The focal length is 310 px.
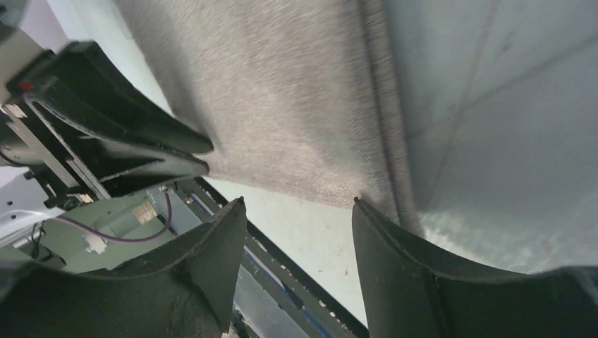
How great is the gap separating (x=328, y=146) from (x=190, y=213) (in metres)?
0.44

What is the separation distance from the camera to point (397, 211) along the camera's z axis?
139 mm

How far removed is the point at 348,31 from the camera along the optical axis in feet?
0.35

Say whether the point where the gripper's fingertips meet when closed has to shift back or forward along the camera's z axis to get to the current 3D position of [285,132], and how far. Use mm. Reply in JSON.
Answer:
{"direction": "forward", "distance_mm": 24}

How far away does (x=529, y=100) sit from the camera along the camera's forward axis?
3.16 inches

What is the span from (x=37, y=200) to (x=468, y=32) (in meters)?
0.51

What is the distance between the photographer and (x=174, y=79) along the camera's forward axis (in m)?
0.26

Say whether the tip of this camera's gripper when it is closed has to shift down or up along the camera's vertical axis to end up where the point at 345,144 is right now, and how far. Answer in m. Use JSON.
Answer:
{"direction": "up", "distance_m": 0.029}

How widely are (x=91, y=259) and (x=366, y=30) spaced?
1091mm

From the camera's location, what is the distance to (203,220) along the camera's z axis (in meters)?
0.48

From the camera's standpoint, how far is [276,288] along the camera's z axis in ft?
1.22

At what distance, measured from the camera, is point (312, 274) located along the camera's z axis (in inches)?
10.58

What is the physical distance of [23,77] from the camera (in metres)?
0.19

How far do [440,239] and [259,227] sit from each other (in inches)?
8.08

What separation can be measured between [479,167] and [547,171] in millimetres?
19

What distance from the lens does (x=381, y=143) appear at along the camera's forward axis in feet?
0.41

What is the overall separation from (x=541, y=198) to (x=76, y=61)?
0.910 ft

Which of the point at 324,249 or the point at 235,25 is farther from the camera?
the point at 324,249

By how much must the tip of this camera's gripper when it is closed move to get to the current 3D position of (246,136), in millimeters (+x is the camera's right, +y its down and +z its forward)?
(-37, -40, 64)

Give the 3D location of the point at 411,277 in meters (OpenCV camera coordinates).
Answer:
(0.025, 0.025, 0.070)

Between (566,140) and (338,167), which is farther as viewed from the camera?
(338,167)

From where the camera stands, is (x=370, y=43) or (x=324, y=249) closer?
(x=370, y=43)

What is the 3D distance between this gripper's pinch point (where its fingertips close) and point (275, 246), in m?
0.17

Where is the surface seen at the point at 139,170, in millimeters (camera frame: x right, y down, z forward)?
(-129, 1, 240)

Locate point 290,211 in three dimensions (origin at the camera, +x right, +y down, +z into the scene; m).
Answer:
(-0.009, 0.032, 0.231)

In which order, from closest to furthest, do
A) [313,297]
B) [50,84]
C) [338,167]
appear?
1. [338,167]
2. [50,84]
3. [313,297]

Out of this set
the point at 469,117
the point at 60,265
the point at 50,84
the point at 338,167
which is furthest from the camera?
the point at 60,265
